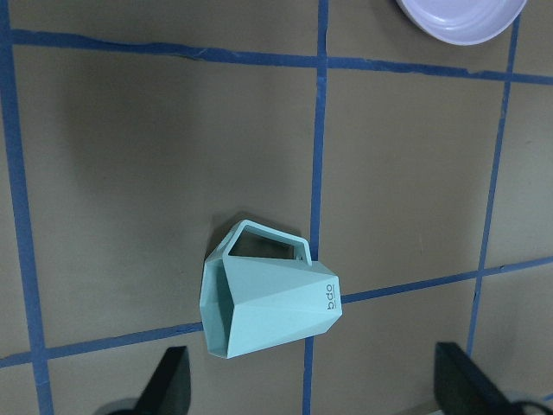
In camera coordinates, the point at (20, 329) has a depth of 0.303 m.
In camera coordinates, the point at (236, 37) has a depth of 0.323 m.
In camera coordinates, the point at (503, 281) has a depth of 0.529 m.
